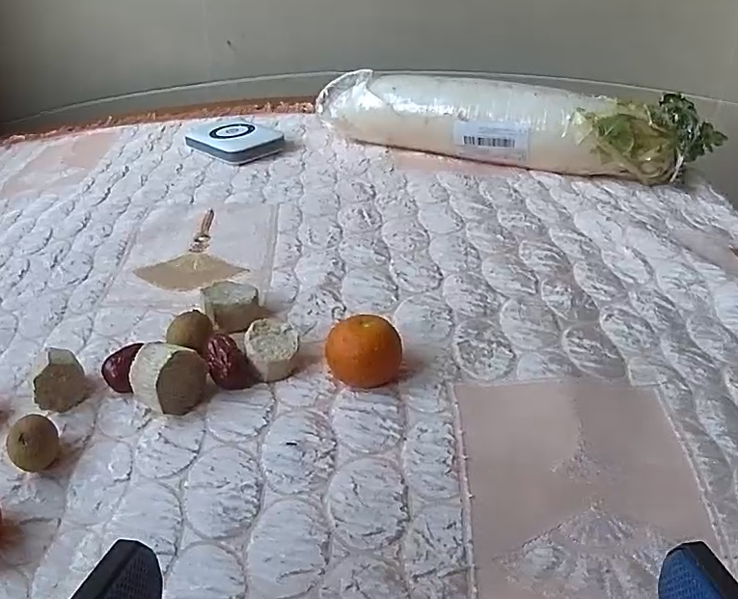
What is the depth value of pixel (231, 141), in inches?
Around 19.9 in
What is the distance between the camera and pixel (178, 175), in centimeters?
Around 48.9 cm
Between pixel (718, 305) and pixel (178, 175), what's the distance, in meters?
Around 0.425 m
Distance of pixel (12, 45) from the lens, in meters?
Around 0.737 m
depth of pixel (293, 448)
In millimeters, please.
Around 237 mm
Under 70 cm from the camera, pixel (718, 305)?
Yes
